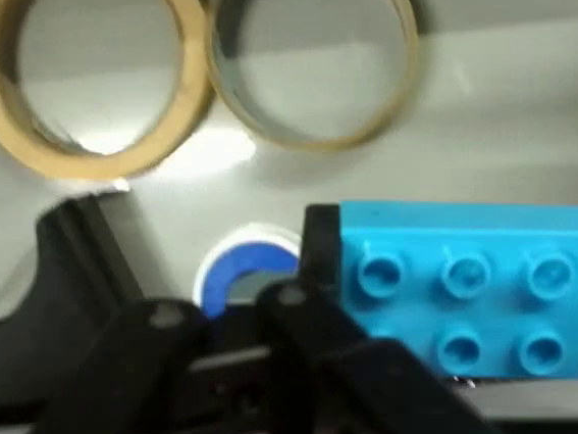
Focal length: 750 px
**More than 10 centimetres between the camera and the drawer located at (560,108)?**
yep

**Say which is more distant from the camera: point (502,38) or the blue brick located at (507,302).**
In this photo, of point (502,38) and the blue brick located at (507,302), the more distant one is point (502,38).

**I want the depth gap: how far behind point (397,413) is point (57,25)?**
The distance from the camera to point (57,25) exceeds that to point (397,413) by 25.3 centimetres.

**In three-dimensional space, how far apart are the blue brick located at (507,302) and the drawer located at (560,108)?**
The distance separating the blue brick located at (507,302) and the drawer located at (560,108) is roughly 18.8 centimetres.

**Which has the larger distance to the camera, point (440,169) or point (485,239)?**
Of point (440,169) and point (485,239), the more remote from the camera is point (440,169).

